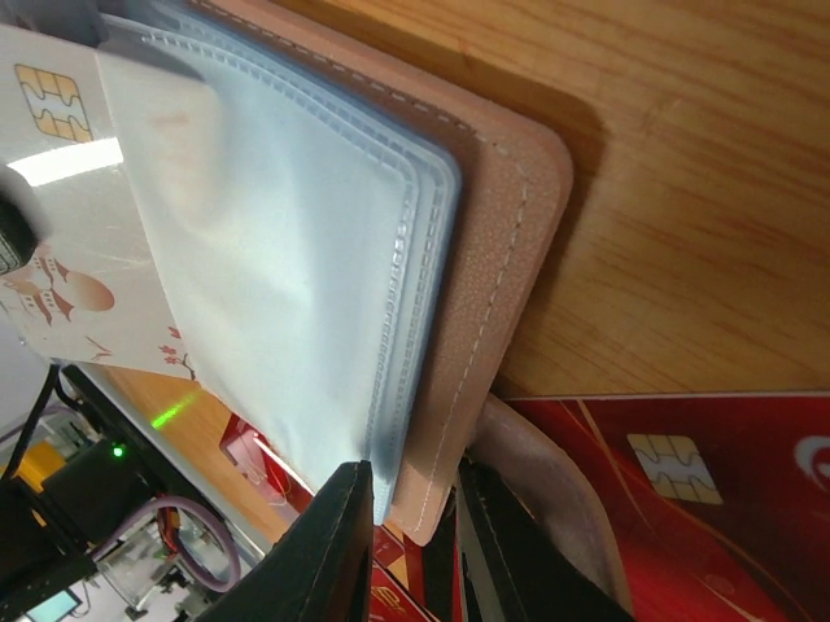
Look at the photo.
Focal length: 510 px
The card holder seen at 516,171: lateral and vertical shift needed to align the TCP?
1 cm right, then 6 cm up
